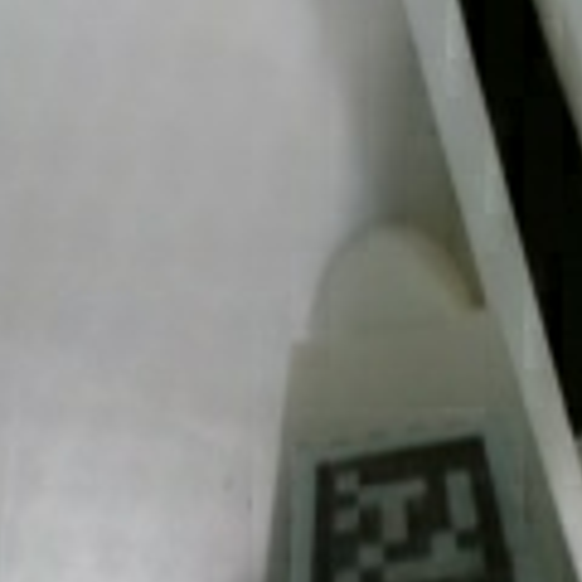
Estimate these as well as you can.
Input: Now determine: the spot at (501, 157) or the spot at (341, 434), which is farther from the camera?
Output: The spot at (501, 157).
Input: Now determine: the spot at (206, 317) or the spot at (327, 181), which is farther from the camera?
Output: The spot at (206, 317).
Input: Tell me how far into the scene the spot at (540, 215) sits, measured from the camera. Measure in centimetres.
Output: 13.2 cm.
Input: How far is the spot at (162, 31) from me, looking through this camera? Measure in centimetres.
Output: 12.4 cm.
